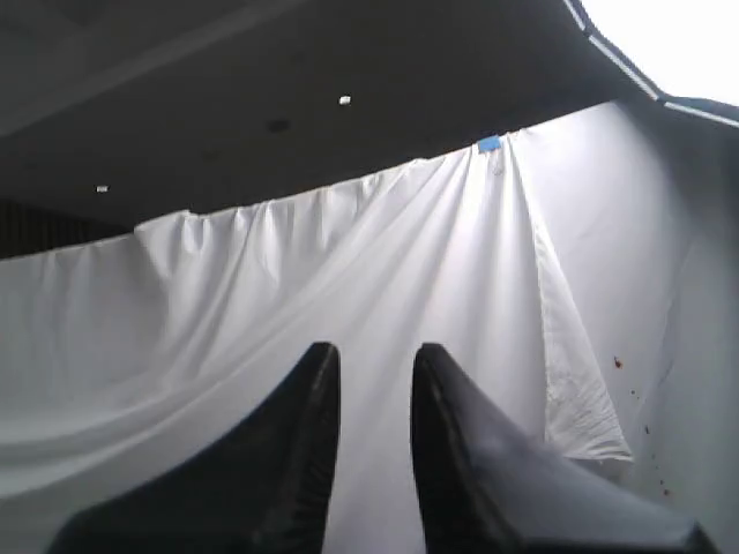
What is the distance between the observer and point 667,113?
1185mm

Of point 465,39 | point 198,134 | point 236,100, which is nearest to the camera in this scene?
point 465,39

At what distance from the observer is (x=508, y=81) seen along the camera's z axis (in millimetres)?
3129

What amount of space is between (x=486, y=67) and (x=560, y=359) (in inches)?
88.00

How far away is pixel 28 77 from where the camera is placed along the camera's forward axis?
3.19 m

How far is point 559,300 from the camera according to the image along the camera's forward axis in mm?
1164

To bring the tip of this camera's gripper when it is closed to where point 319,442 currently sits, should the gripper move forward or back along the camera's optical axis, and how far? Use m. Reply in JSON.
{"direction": "back", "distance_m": 0.032}

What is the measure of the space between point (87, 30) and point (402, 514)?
2732 mm

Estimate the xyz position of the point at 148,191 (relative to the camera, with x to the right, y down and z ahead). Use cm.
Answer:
(-174.3, -49.1, 453.9)

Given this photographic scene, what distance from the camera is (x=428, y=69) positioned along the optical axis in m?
3.04

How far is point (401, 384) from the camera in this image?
4.031ft

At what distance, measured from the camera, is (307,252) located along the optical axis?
52.96 inches

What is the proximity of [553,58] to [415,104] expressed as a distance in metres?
0.81

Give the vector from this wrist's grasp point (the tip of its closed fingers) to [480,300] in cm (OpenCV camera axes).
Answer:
(23.6, 6.7, 107.9)

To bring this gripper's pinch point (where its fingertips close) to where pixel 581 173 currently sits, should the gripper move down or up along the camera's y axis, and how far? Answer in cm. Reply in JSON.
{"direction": "up", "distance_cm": 20.1}

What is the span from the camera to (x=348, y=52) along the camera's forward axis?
9.585 ft

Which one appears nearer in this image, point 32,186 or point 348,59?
point 348,59

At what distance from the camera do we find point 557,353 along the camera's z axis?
3.762 feet

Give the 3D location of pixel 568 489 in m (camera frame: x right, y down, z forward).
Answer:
(0.023, 0.027, 0.065)

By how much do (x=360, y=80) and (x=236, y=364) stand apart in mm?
2226

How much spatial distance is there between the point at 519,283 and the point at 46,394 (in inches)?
48.20

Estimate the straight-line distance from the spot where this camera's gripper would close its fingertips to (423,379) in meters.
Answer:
0.02

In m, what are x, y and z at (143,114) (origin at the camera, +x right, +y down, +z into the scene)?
(-1.374, -0.846, 3.510)

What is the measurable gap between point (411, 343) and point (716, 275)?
24.01 inches

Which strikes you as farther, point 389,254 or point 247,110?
point 247,110

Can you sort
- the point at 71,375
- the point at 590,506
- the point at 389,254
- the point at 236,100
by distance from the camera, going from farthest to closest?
the point at 236,100
the point at 71,375
the point at 389,254
the point at 590,506

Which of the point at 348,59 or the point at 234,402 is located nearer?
the point at 234,402
